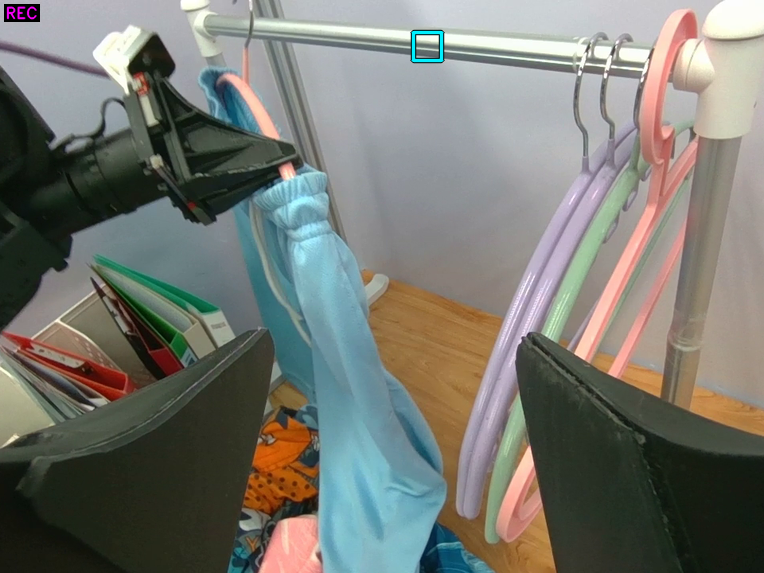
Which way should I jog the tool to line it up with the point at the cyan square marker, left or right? right
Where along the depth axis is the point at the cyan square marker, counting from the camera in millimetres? 363
